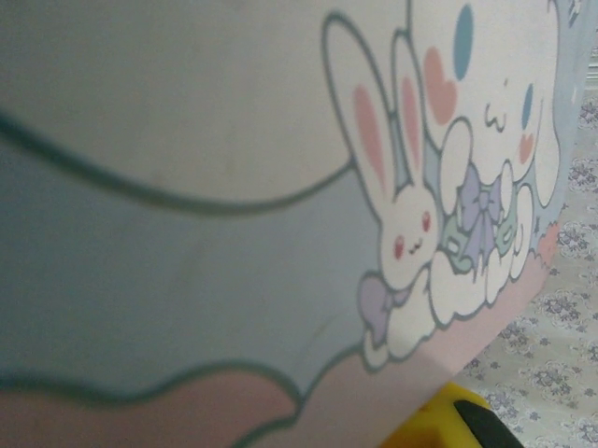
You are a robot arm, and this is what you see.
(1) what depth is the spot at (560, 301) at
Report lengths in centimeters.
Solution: Around 59 cm
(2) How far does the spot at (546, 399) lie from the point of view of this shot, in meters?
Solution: Around 0.57 m
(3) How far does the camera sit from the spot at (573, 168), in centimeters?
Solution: Around 63 cm
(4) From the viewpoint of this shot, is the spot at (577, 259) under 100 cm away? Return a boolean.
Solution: True
